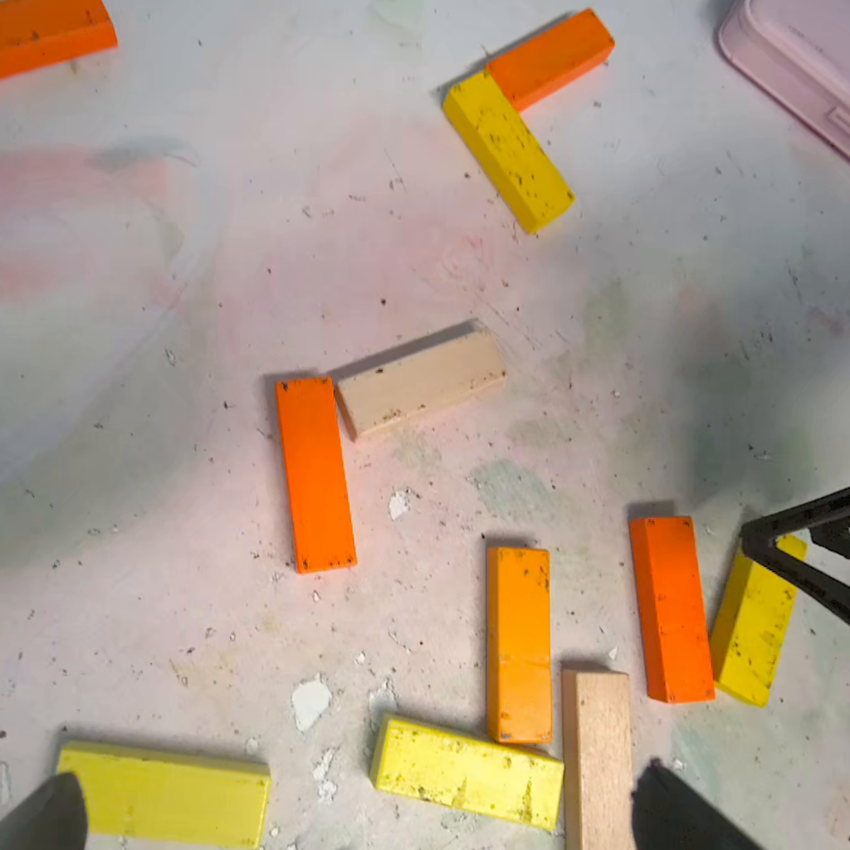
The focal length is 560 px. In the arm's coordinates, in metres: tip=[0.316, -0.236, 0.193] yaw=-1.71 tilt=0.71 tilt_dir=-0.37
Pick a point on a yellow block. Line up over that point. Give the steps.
Yellow block: pixel (164, 797)
Going straight down, the gripper lands at: (289, 654)
Error right in the image ≈ -0.052 m
Error up in the image ≈ -0.052 m
Image right, in the arm's axes = (cos(yaw), sin(yaw)) = (cos(-1.71), sin(-1.71)) = (-0.139, -0.990)
Image up, in the arm's axes = (-sin(yaw), cos(yaw)) = (0.990, -0.139)
Move = error right · image right + error up · image up = -0.052 · (-0.139, -0.990) + (-0.052) · (0.990, -0.139) = (-0.044, 0.059) m
Goal = tip + move = (0.316, -0.236) + (-0.044, 0.059) = (0.272, -0.177) m
Length of the move = √((-0.044)² + 0.059²) = 0.074 m
Lined up to begin with (within 0.02 m)? 0.074 ≥ 0.02, so no
